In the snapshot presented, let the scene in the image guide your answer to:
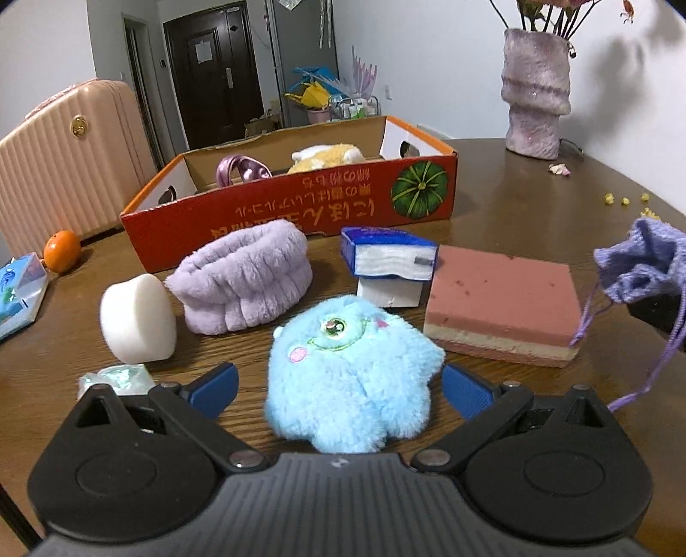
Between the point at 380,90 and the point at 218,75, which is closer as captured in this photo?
the point at 380,90

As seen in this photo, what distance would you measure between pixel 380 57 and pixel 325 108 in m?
0.678

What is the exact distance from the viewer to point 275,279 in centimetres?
21.0

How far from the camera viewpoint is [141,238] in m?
0.261

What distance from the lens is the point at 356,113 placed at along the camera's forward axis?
5.446ft

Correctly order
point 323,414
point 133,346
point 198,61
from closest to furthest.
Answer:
point 323,414 < point 133,346 < point 198,61

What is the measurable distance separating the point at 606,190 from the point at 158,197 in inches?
25.17

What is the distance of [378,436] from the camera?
5.13 inches

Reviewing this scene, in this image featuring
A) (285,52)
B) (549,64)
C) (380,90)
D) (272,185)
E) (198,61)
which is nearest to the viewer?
(272,185)

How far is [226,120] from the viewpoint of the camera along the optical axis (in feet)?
12.829

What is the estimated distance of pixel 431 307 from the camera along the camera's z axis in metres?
0.173

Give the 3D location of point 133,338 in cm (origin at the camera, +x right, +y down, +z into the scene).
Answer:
(-12.6, 3.1, 16.3)

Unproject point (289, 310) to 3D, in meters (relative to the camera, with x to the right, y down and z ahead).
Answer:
(-0.037, 0.017, 0.228)

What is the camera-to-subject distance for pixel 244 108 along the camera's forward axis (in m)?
3.886

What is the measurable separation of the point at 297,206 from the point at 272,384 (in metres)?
0.173

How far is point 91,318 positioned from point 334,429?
0.273 meters

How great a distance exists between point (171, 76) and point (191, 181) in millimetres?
4432

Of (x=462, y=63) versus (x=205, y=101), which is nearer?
(x=462, y=63)

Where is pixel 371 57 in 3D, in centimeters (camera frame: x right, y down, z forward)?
(18.9, -142.4, 161.1)

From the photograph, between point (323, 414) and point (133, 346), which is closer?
point (323, 414)

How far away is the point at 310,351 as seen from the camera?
151 millimetres

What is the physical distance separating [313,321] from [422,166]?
7.26 inches

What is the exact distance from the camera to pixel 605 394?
0.140 meters
